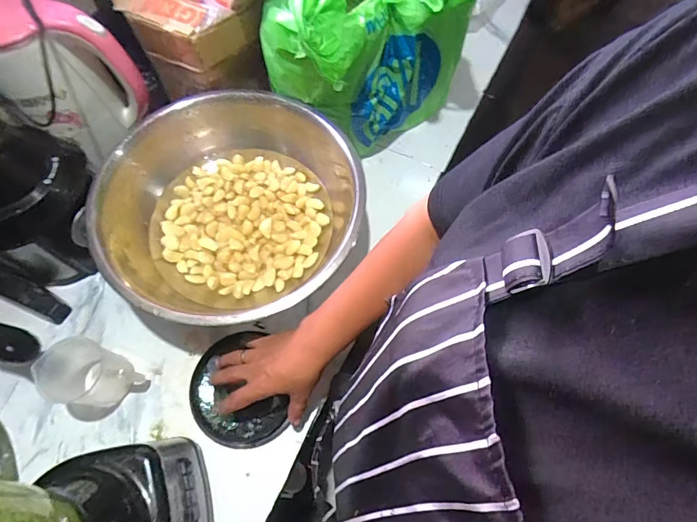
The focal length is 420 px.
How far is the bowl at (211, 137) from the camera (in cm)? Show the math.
Endpoints: (86, 208), (366, 208)
Real span ~ 40.5 cm
Apparent span = 366 - 86 = 280 px
Distance from the camera = focal length * real span / apparent span = 420 * 40.5 / 280 = 60.8 cm
